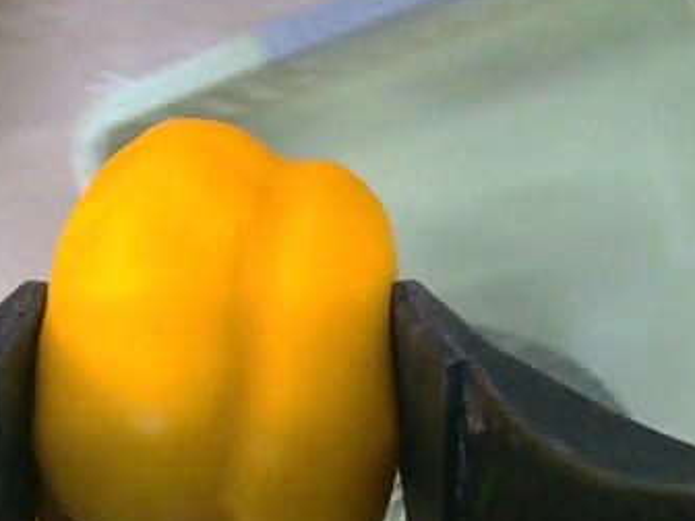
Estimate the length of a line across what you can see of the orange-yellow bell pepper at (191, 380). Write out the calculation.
Actual size ≈ 5.5 cm
Edge pixels: (38, 380), (391, 380)
Size in pixels = 391 - 38 = 353 px
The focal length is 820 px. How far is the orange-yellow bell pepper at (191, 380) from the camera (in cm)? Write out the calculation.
Depth = focal length * actual size / size in pixels = 820 * 5.5 / 353 = 12.8 cm
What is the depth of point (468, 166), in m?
0.301
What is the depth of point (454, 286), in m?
0.308
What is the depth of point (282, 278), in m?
0.125
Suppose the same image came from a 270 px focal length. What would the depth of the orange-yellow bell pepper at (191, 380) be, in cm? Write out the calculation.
Depth = focal length * actual size / size in pixels = 270 * 5.5 / 353 = 4.2 cm
